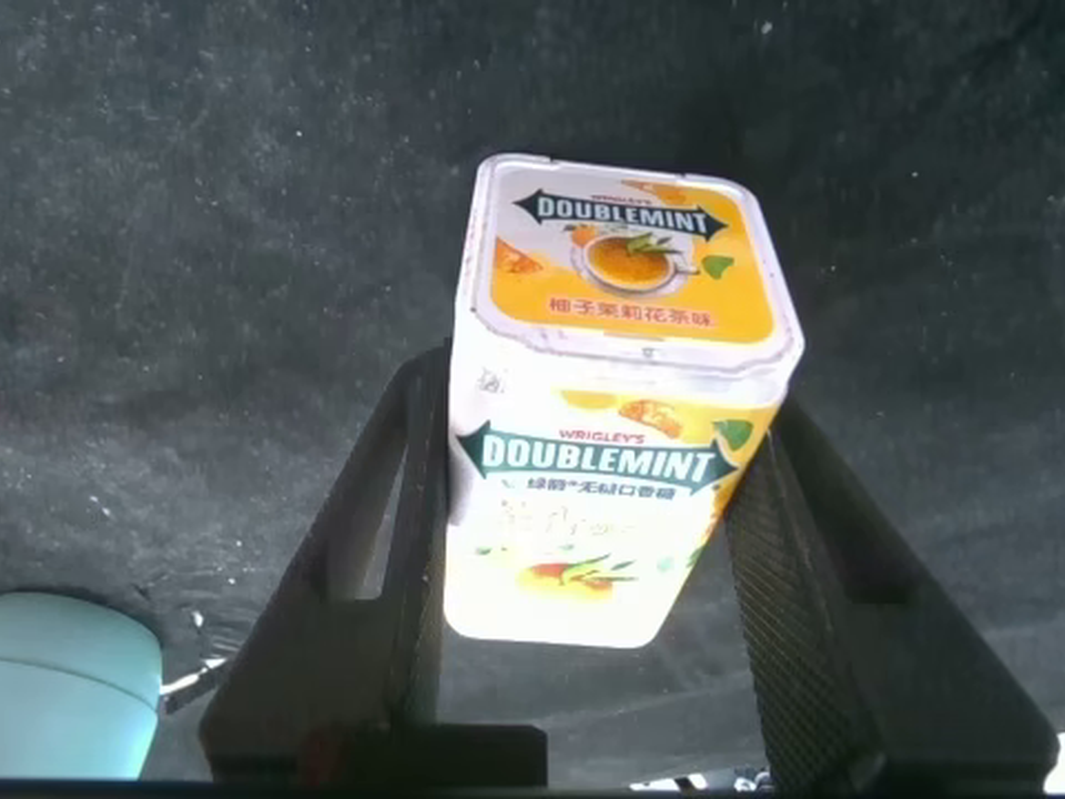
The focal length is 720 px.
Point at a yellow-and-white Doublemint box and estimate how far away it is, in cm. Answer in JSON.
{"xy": [613, 444], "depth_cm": 10.3}
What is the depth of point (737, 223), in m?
0.106
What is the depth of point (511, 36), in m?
0.091
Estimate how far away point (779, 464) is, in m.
0.103
